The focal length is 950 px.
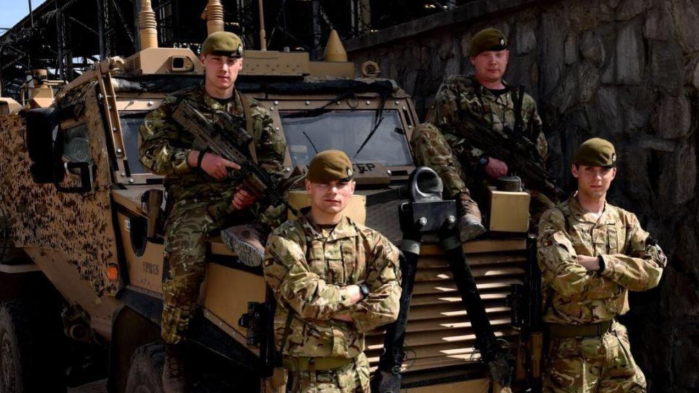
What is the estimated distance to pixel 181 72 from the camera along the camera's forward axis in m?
5.16

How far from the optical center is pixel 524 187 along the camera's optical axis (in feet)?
15.1

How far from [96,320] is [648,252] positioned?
2.97m

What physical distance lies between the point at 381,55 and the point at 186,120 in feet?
12.8

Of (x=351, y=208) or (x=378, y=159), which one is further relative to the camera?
(x=378, y=159)

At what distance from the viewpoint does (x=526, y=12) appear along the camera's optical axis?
19.3 ft

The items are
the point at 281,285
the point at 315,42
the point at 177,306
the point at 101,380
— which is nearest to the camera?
the point at 281,285

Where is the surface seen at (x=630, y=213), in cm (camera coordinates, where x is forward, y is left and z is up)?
(405, -119, -7)

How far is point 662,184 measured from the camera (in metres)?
4.82

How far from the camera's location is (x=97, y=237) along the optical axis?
4.96m

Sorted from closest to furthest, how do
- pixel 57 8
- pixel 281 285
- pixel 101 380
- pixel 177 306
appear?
pixel 281 285 → pixel 177 306 → pixel 101 380 → pixel 57 8

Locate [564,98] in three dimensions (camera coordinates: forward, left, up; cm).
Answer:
(549, -124, 57)

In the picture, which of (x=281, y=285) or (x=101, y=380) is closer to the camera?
(x=281, y=285)

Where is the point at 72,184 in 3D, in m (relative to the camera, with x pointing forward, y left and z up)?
(5.16, 1.50, 0.07)

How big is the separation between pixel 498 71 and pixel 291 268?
6.18ft

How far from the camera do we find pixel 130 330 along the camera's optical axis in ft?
15.0

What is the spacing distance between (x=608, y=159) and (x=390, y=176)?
4.38ft

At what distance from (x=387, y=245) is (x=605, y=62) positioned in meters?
2.30

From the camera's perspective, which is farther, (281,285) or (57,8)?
(57,8)

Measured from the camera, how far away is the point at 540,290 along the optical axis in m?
3.98

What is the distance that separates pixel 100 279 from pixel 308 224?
1915mm

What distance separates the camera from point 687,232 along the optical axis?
4.67m

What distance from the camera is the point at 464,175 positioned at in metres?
4.54
